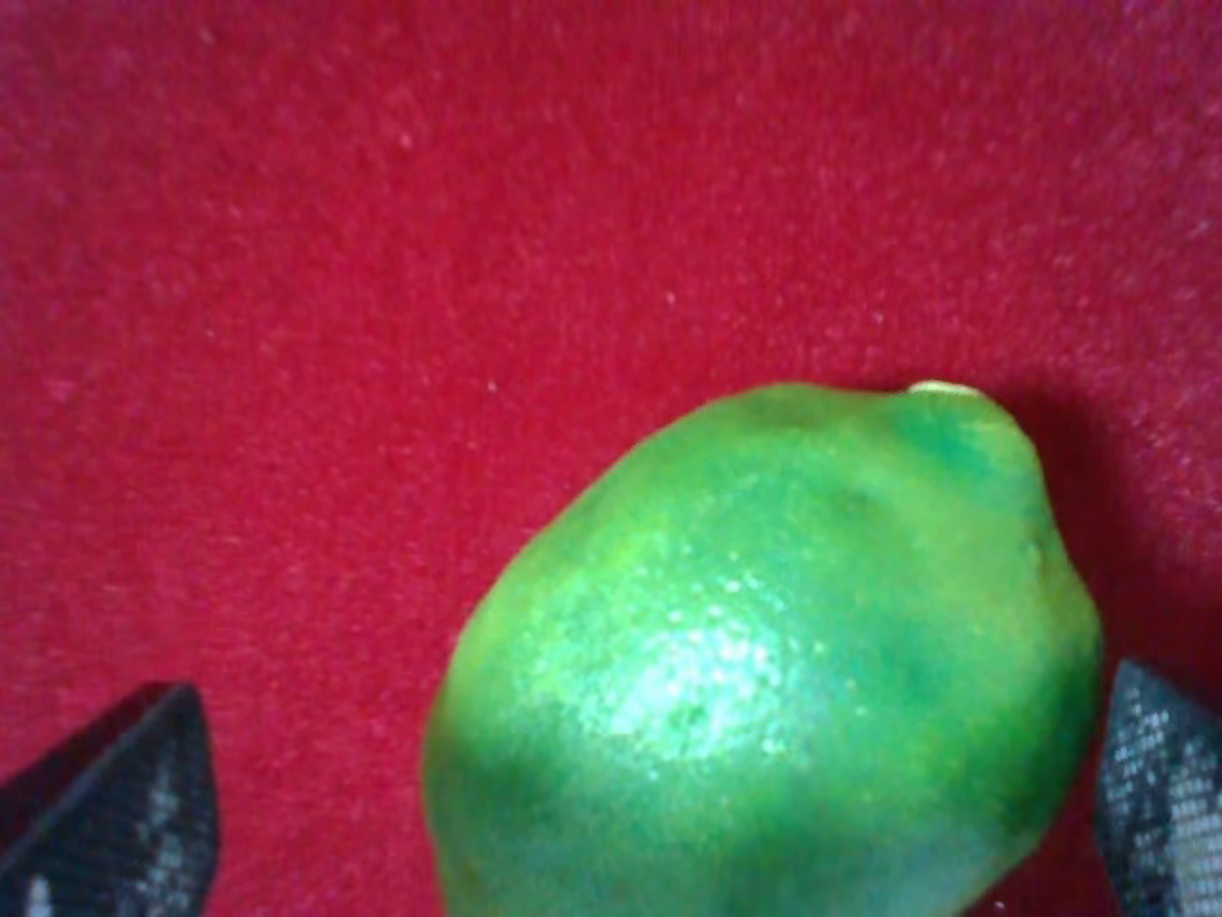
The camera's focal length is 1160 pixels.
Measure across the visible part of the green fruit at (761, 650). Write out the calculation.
Actual span ≈ 7.0 cm
Opposite edges: (455, 650), (1098, 650)
Span in pixels = 1098 - 455 = 643 px
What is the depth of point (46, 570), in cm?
17.7
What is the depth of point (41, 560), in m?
0.177
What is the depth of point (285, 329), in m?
0.169
